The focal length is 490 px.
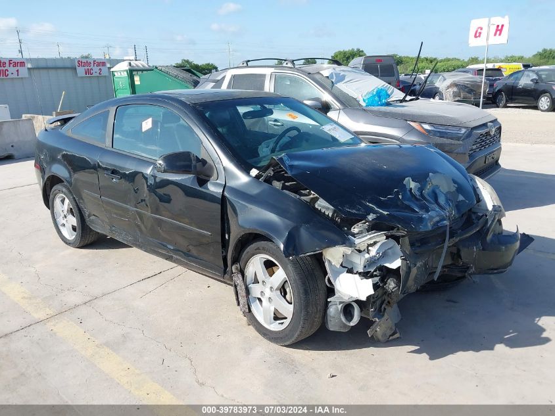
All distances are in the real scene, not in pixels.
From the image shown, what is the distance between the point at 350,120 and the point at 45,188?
382 centimetres

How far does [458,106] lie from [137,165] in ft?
15.7

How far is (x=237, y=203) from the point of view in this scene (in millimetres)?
3467

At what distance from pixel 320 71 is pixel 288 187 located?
4.31 m

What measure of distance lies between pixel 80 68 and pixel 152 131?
21137 millimetres

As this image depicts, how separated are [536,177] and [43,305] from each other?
736cm

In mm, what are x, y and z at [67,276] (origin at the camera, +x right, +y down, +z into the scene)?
(-2057, 670, 4772)

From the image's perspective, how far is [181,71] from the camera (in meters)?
16.9

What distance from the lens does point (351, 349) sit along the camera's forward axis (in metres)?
3.37

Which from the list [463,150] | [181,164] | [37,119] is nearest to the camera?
[181,164]

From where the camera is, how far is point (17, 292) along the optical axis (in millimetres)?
4494

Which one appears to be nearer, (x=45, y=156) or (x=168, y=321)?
(x=168, y=321)

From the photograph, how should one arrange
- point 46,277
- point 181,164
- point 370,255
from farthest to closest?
1. point 46,277
2. point 181,164
3. point 370,255

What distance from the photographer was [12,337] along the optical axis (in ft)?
12.2

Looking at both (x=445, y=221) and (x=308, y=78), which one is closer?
(x=445, y=221)

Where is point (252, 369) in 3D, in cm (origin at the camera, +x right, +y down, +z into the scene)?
(-17, 106, 320)

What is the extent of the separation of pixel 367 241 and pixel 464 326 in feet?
3.90

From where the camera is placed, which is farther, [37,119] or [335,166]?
[37,119]

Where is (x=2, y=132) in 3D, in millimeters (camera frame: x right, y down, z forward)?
(-6745, -1858, 11972)

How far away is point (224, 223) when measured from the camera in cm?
360

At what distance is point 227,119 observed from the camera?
4.00 m

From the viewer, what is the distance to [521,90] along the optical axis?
18.7 metres

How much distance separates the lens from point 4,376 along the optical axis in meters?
3.24
